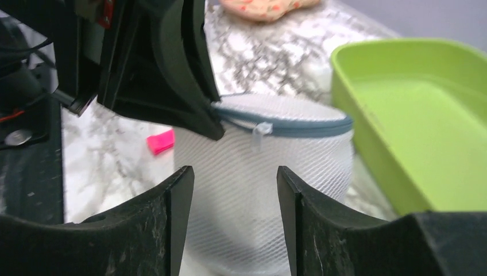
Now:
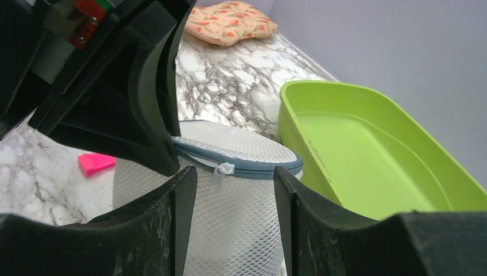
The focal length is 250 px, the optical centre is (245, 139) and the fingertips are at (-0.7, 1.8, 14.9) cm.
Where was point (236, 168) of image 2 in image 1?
[275, 128]
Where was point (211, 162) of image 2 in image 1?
[250, 124]
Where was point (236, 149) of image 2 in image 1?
[275, 109]
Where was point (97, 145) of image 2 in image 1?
[152, 117]
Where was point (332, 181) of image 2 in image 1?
[393, 145]
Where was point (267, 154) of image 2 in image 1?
[309, 113]
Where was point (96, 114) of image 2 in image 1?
[144, 88]
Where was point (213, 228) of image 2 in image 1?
[259, 188]
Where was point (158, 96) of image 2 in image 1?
[191, 65]
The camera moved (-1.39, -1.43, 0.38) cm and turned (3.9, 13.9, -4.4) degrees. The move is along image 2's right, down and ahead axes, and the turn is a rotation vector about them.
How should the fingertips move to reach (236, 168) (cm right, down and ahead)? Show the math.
In image 1: (275, 128)
Lens distortion: small
Without the rotation = (275, 128) rotated by (-3.9, -13.9, 4.4) degrees = (214, 145)
Parallax in y = 145 - 168 = -23 px
Pixels from centre = 145 - 139 = 6 px
Depth = (focal length * move down - pixels from centre * move ahead) / parallax = (250 * (-1.43) - 6 * 0.38) / (-23) = (-357.5 - 2.28) / (-23) = -359.78 / (-23) = 15.6 cm
Right of the camera = (x - centre x) * depth / focal length = (236 - 245) * 15.6 / 250 = -0.6 cm
Down from the camera = (y - centre y) * depth / focal length = (168 - 139) * 15.6 / 250 = 1.8 cm
Offset = (right, down, depth) - fingertips = (-0.6, 1.8, 15.6) - (-0.7, 1.8, 14.9) = (0.1, 0.0, 0.7) cm
Between the fingers? yes
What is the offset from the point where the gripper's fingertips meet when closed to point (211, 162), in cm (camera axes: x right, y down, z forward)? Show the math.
In image 1: (250, 124)
Lens distortion: small
Without the rotation = (250, 124) rotated by (-3.9, -13.9, 4.4) degrees = (189, 139)
Parallax in y = 139 - 162 = -23 px
Pixels from centre = 139 - 139 = 0 px
Depth = (focal length * move down - pixels from centre * move ahead) / parallax = (250 * (-1.43) - 0 * 0.38) / (-23) = (-357.5 - 0) / (-23) = -357.5 / (-23) = 15.5 cm
Right of the camera = (x - centre x) * depth / focal length = (211 - 245) * 15.5 / 250 = -2.1 cm
Down from the camera = (y - centre y) * depth / focal length = (162 - 139) * 15.5 / 250 = 1.4 cm
Offset = (right, down, depth) - fingertips = (-2.1, 1.4, 15.5) - (-0.7, 1.8, 14.9) = (-1.4, -0.4, 0.6) cm
Between the fingers? maybe
